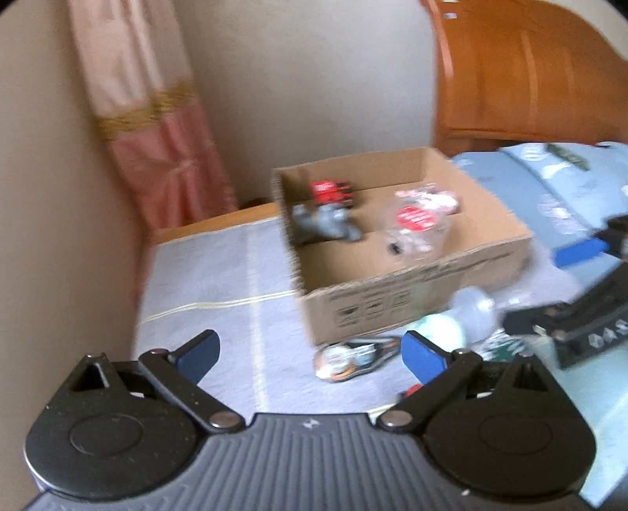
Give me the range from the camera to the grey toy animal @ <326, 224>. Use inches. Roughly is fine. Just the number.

13

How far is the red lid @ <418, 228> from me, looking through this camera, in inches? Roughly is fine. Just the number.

12

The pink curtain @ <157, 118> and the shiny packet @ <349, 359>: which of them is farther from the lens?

pink curtain

